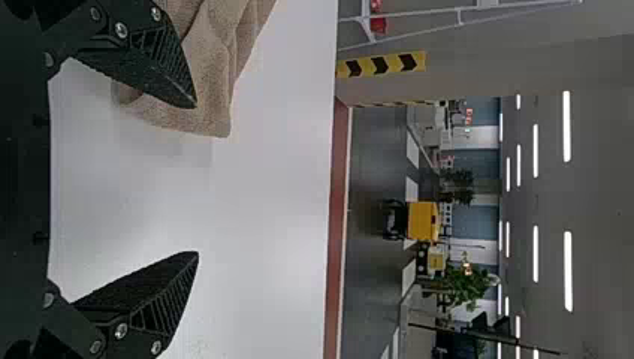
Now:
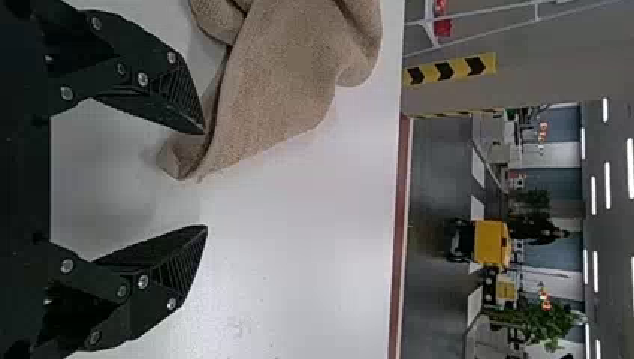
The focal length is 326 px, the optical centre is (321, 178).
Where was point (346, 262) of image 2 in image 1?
[286, 274]
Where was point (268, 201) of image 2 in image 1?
[218, 238]
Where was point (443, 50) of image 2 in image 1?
[379, 45]
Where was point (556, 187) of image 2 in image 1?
[479, 167]
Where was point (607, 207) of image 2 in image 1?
[518, 184]
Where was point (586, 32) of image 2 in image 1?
[499, 39]
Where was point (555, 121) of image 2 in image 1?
[479, 107]
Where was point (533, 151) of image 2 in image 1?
[460, 135]
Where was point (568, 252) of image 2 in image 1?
[487, 223]
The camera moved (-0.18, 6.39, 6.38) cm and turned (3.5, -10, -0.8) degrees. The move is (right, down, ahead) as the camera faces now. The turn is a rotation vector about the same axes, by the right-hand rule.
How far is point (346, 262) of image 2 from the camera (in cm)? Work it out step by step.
Match in image 1: (286, 274)
Lens distortion: small
With the camera's turn undone = (286, 274) rotated by (-3.5, 10, 0.8) degrees = (341, 296)
Shift in y = 296 - 262 = 34 px
Pixels from centre = 296 - 178 = 118 px
Depth = (focal length * move down - pixels from centre * move ahead) / shift = (326 * 6.39 - 118 * 6.38) / 34 = (2083.14 - 752.84) / 34 = 1330.3 / 34 = 39.1 cm
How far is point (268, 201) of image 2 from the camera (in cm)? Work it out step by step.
Match in image 1: (218, 238)
Lens distortion: small
With the camera's turn undone = (218, 238) rotated by (-3.5, 10, 0.8) degrees = (276, 255)
Shift in y = 255 - 201 = 54 px
Pixels from centre = 255 - 178 = 77 px
Depth = (focal length * move down - pixels from centre * move ahead) / shift = (326 * 6.39 - 77 * 6.38) / 54 = (2083.14 - 491.26) / 54 = 1591.88 / 54 = 29.5 cm
